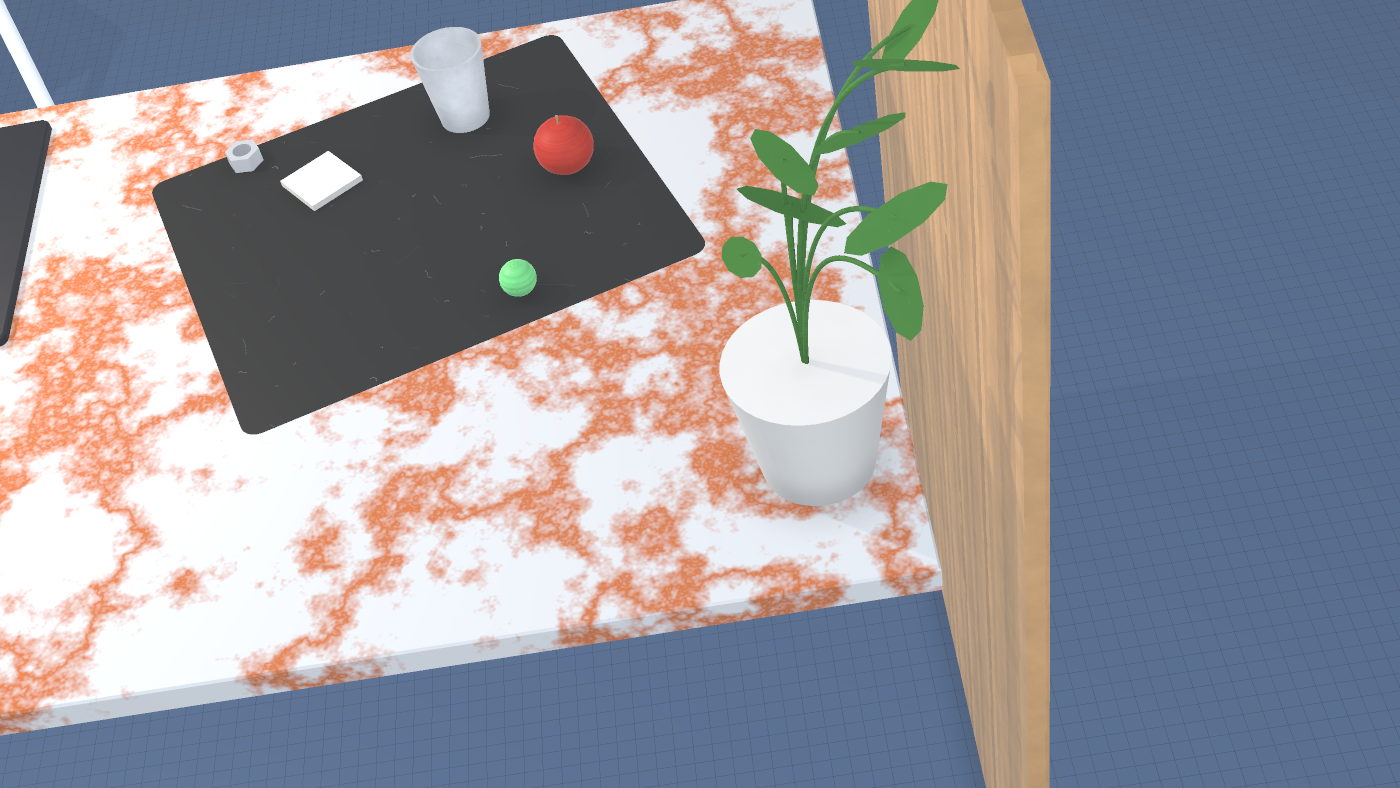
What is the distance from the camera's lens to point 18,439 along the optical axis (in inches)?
68.07

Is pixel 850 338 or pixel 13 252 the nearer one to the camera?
pixel 850 338

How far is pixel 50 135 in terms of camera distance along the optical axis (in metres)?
2.045

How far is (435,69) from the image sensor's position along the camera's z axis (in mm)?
1881

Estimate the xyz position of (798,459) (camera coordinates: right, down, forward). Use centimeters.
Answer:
(7.9, 5.2, 148.5)

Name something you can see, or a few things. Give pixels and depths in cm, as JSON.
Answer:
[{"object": "nut", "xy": [244, 156], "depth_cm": 194.6}, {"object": "cup", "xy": [453, 77], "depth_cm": 188.7}]

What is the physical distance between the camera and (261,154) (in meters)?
1.973

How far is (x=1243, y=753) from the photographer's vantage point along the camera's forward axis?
85.95 inches

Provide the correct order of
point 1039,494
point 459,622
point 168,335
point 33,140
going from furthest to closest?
1. point 33,140
2. point 168,335
3. point 459,622
4. point 1039,494

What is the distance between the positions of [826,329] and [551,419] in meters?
0.287

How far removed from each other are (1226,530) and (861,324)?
107.9 cm

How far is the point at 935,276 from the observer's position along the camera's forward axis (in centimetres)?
182.4

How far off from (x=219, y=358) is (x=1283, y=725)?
130.1 cm

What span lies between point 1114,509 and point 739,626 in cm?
52.0

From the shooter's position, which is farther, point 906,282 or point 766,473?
point 766,473

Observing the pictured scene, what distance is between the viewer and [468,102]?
1920mm

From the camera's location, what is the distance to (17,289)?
1870 mm

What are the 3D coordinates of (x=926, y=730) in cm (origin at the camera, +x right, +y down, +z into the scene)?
(27.6, 41.0, 226.3)
